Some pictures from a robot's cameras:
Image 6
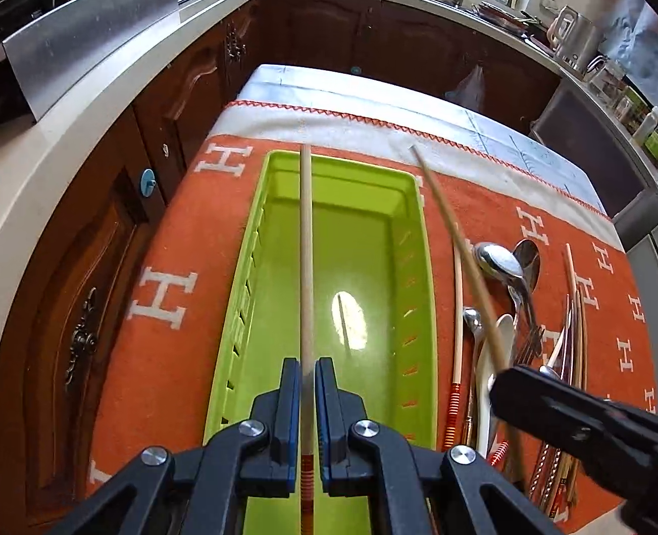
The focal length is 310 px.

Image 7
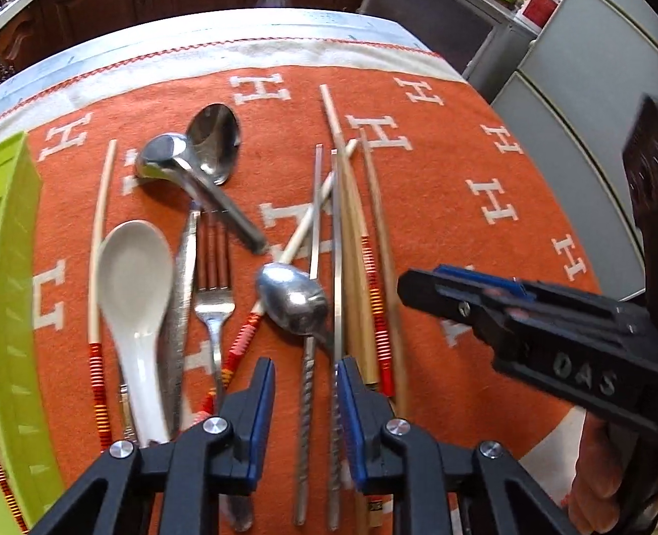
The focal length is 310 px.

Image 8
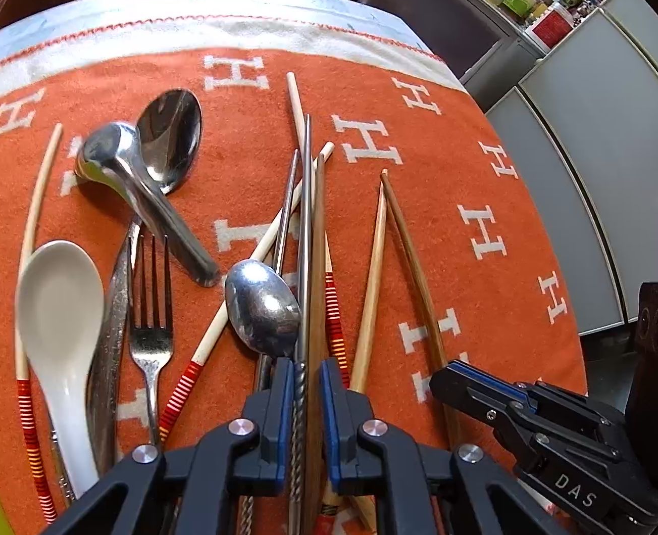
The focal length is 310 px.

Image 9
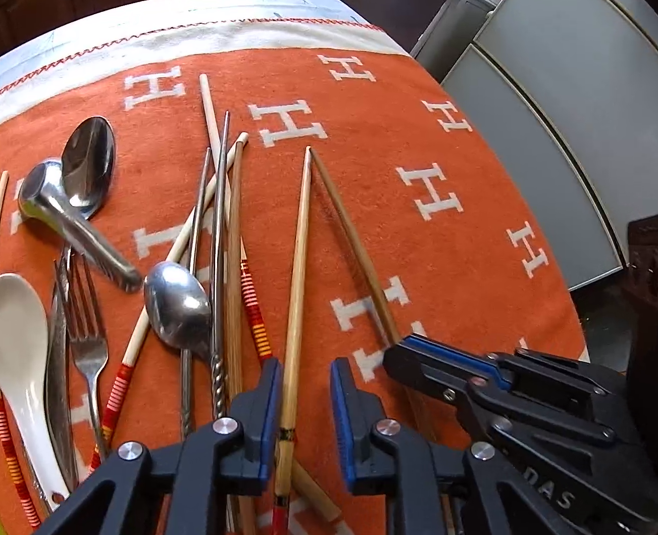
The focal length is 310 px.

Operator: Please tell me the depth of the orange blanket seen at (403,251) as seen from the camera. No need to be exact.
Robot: 0.19 m
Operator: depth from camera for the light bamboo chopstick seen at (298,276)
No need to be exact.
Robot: 0.15 m
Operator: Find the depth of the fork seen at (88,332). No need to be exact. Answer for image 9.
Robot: 0.11 m
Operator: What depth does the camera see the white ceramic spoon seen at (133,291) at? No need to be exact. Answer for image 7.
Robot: 0.13 m
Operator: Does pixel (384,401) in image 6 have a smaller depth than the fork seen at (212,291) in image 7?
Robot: no
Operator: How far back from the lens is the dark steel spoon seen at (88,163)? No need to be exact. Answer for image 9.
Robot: 0.13 m
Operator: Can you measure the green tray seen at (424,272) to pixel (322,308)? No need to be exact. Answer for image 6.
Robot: 0.07 m
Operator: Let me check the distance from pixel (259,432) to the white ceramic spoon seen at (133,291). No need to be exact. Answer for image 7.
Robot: 0.10 m
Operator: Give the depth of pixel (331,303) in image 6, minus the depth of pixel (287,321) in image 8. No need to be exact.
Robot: 0.09 m
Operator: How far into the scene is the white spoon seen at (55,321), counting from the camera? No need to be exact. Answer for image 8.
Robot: 0.09 m
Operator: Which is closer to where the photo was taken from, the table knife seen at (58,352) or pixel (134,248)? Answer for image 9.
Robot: the table knife seen at (58,352)
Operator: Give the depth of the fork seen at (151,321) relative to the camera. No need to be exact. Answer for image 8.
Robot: 0.12 m
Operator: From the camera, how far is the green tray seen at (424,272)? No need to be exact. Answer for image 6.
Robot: 0.19 m
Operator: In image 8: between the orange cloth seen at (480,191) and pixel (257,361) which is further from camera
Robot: the orange cloth seen at (480,191)
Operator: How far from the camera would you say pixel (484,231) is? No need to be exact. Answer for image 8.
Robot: 0.23 m
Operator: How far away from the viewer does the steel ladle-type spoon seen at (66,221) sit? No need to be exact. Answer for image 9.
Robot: 0.11 m
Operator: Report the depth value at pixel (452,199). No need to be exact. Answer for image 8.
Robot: 0.22 m
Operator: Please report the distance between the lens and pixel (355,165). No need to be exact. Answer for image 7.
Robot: 0.22 m
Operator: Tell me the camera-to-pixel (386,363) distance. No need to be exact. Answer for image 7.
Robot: 0.16 m
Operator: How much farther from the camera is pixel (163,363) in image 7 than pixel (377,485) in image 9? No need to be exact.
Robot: 0.07 m
